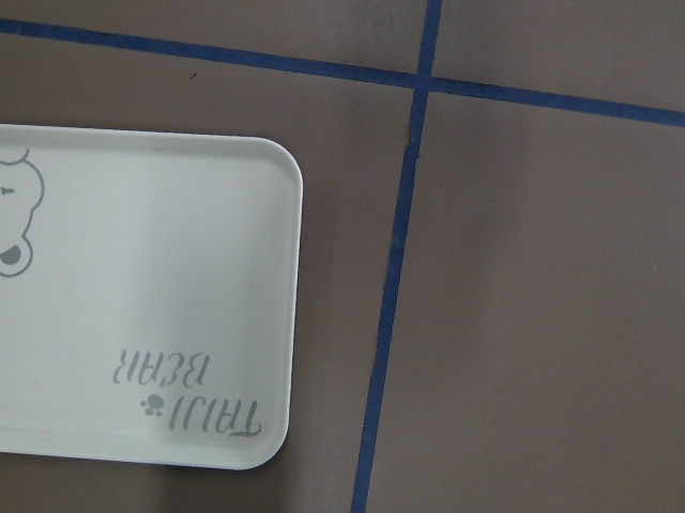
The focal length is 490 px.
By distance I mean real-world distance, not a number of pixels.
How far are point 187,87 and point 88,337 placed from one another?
18.8 cm

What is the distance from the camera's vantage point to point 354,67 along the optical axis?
1.135ft

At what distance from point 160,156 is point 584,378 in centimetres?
33.3

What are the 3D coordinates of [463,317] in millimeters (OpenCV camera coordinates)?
(83, 44, 343)

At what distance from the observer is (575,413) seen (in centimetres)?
34.1

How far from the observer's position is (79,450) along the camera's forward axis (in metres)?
0.340

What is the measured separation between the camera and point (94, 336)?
0.344 m

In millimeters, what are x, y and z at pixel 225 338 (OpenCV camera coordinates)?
(-82, 58, 343)

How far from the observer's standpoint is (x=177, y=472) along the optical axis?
13.51 inches

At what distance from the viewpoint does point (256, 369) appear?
342 mm

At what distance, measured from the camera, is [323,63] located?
34.6cm

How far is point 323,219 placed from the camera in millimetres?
344

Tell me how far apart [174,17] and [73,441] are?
305 mm

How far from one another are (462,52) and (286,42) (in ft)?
0.406

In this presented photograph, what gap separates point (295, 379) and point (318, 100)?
195 mm

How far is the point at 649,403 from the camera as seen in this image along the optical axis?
1.118 feet

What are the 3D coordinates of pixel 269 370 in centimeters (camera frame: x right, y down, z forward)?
(-5.2, 8.0, 34.2)

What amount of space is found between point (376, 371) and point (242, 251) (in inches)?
4.90
